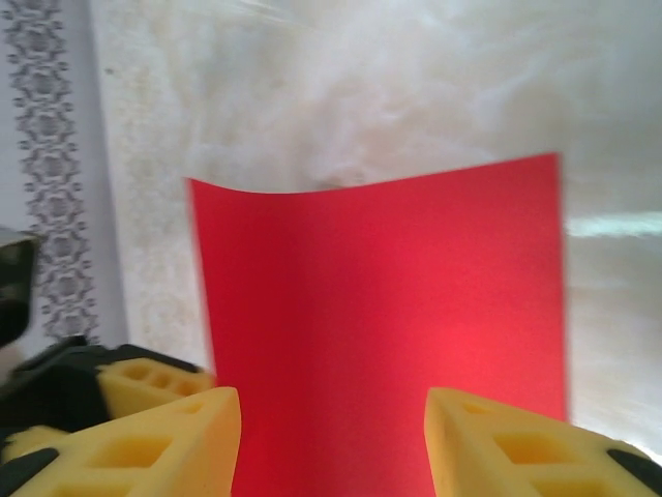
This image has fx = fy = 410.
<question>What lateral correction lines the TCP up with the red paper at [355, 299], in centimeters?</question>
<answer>Right by 1.1 centimeters.</answer>
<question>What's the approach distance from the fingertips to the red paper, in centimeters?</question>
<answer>9.4 centimeters.</answer>
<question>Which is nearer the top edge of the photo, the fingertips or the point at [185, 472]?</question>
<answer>The fingertips.</answer>
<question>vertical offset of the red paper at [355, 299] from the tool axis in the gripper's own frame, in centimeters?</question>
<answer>Down by 3.0 centimeters.</answer>
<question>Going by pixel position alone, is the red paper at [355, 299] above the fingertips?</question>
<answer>Yes.</answer>
